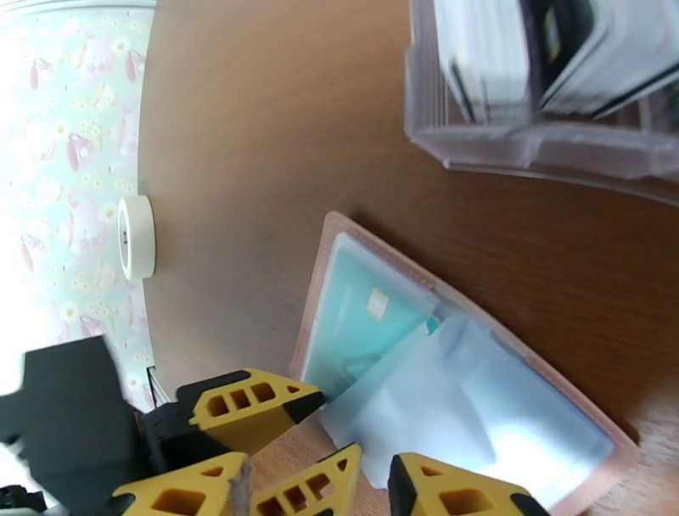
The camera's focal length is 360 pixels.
For this image, is pixel column 602, row 435 less than 5cm away from the camera? No.
For this image, is pixel column 221, row 238 less than 60cm away from the camera? Yes.
For this image, is pixel column 481, row 366 less than 7cm away from the camera? No.
